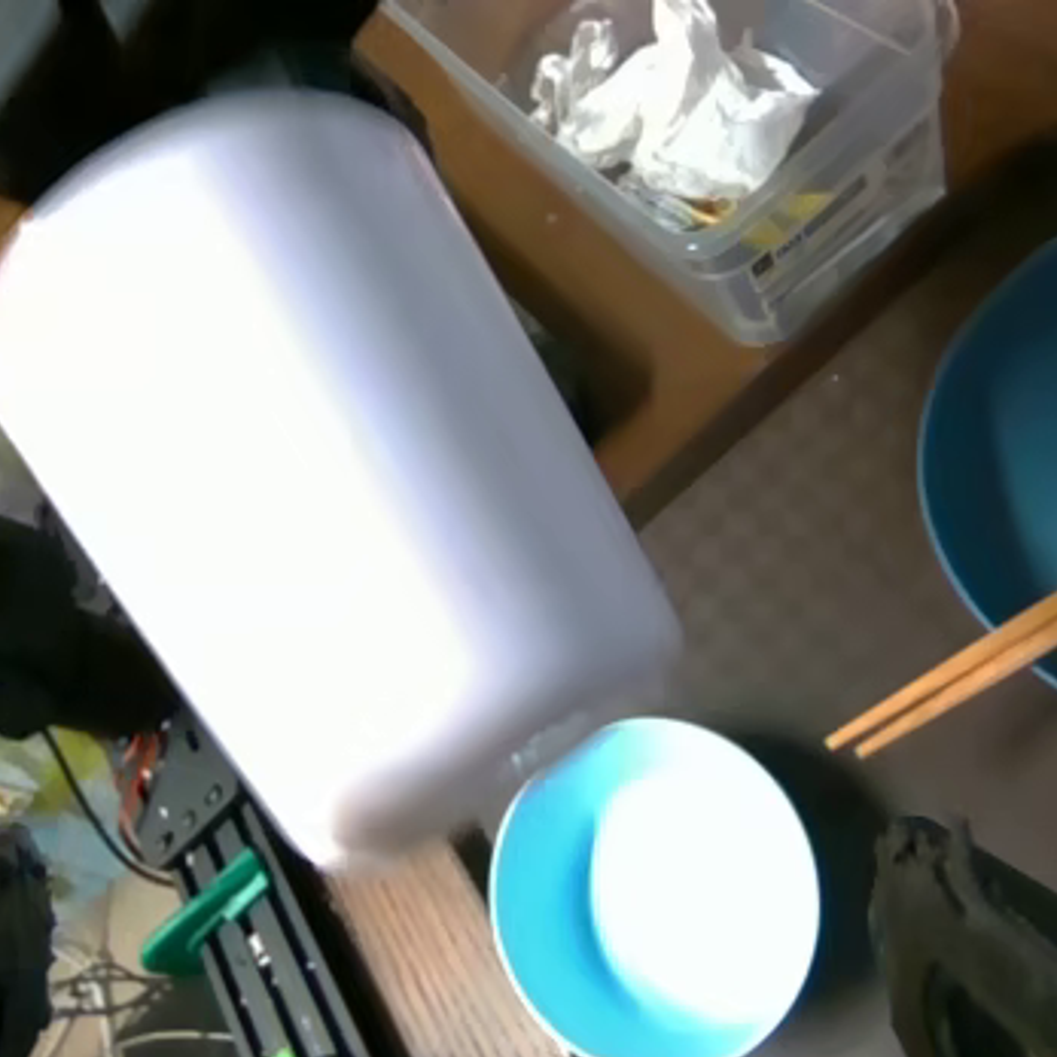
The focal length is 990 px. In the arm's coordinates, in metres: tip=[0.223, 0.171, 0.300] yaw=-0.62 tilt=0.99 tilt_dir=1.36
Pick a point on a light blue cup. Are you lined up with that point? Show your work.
Light blue cup: pixel (653, 918)
Where the gripper would land if lowered vertically: (909, 987)
Gap right in the image ≈ -0.088 m
Gap up in the image ≈ 0.025 m
Image right, in the arm's axes = (cos(yaw), sin(yaw)) = (cos(-0.62), sin(-0.62)) = (0.814, -0.581)
Image up, in the arm's axes = (-sin(yaw), cos(yaw)) = (0.581, 0.814)
Move = gap right × image right + gap up × image up = -0.088 × (0.814, -0.581) + 0.025 × (0.581, 0.814) = (-0.057, 0.071) m
Target = tip + move = (0.223, 0.171) + (-0.057, 0.071) = (0.166, 0.242) m
Distance to move = √((-0.057)² + 0.071²) = 0.091 m
Lined up (within 0.02 m)? 0.091 ≥ 0.02, so no
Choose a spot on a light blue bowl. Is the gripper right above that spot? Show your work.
Light blue bowl: pixel (619, 1031)
Where the gripper would land if lowered vertically: (909, 987)
Gap right in the image ≈ -0.096 m
Gap up in the image ≈ -0.014 m
Image right, in the arm's axes = (cos(yaw), sin(yaw)) = (cos(-0.62), sin(-0.62)) = (0.814, -0.581)
Image up, in the arm's axes = (-sin(yaw), cos(yaw)) = (0.581, 0.814)
Move = gap right × image right + gap up × image up = -0.096 × (0.814, -0.581) + (-0.014) × (0.581, 0.814) = (-0.086, 0.044) m
Target = tip + move = (0.223, 0.171) + (-0.086, 0.044) = (0.137, 0.215) m
Distance to move = √((-0.086)² + 0.044²) = 0.097 m
Lined up (within 0.02 m)? 0.097 ≥ 0.02, so no
